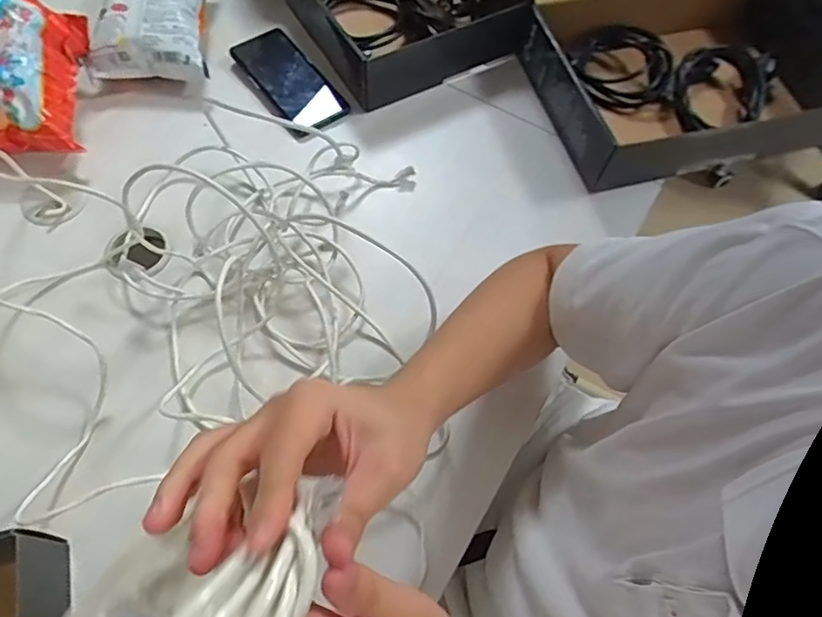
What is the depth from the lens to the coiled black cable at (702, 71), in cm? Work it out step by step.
Edge pixels: (671, 88), (773, 88)
Real size across the line of sight ≈ 12.6 cm
Apparent size = 773 − 671 = 102 px
Focal length ≈ 580 px
Depth = focal length × real size ÷ apparent size = 580 × 12.6 ÷ 102 = 71.6 cm
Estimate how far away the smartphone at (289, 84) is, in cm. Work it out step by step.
Edge pixels: (252, 37), (328, 125)
Real size across the line of sight ≈ 14.5 cm
Apparent size = √((328 − 252)² + (125 − 37)²) = 116 px
Depth = focal length × real size ÷ apparent size = 580 × 14.5 ÷ 116 = 72.5 cm
